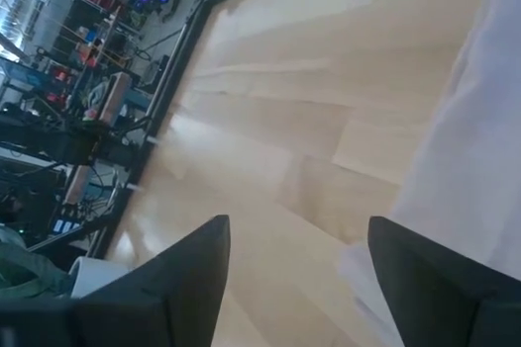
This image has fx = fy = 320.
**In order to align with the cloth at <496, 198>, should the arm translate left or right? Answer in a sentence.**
Relative to the end effector, the cloth at <496, 198> falls on the right.

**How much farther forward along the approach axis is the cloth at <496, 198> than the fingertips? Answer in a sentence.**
Moving straight along its axis, the tool tip reaches the level of the cloth at <496, 198> after 3 cm.

